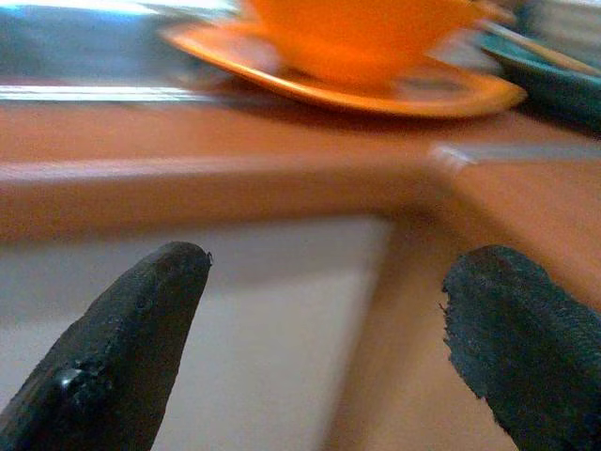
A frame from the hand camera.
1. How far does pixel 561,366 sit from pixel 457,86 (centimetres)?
About 25.4 centimetres.
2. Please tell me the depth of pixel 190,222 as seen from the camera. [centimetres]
About 17.1 centimetres.
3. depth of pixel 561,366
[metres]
About 0.063 metres.
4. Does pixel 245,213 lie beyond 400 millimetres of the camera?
No.
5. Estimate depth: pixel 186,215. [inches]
About 6.6 inches.
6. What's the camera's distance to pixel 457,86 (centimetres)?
About 27.3 centimetres.
